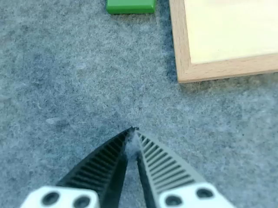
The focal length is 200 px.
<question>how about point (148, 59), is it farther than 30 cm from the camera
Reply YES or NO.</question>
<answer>NO.</answer>
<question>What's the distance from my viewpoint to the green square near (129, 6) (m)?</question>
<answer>0.139 m.</answer>
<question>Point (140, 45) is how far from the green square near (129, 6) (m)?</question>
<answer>0.027 m.</answer>
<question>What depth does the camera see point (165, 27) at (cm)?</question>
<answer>14.1 cm.</answer>
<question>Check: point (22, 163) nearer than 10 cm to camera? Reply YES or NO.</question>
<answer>NO.</answer>
